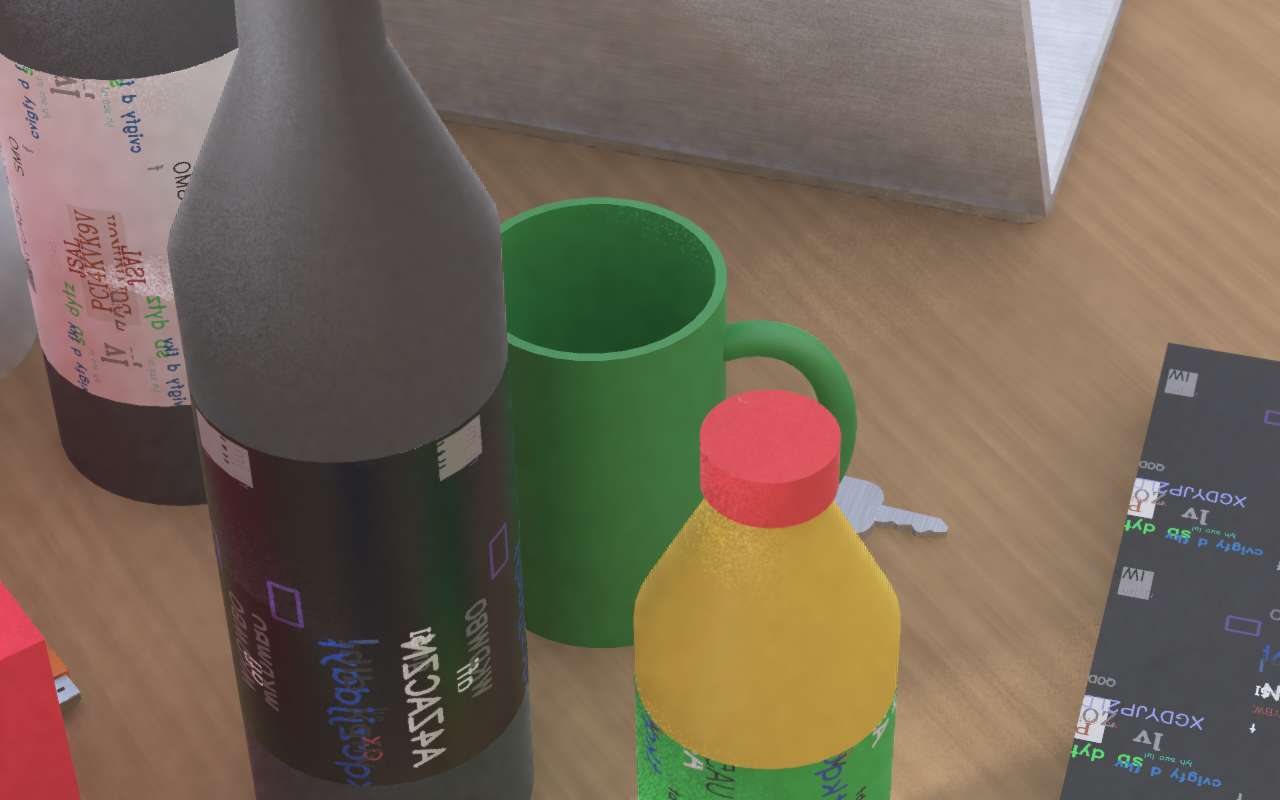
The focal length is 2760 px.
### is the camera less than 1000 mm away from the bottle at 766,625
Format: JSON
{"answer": true}

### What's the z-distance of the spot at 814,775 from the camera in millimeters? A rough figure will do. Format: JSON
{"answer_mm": 615}

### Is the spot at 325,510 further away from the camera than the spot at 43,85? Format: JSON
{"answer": false}

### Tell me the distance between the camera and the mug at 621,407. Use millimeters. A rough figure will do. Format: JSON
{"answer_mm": 729}

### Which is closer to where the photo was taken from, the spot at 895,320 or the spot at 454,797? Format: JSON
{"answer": "spot at 454,797"}

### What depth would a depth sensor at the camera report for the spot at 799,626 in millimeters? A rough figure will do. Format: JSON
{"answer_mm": 595}

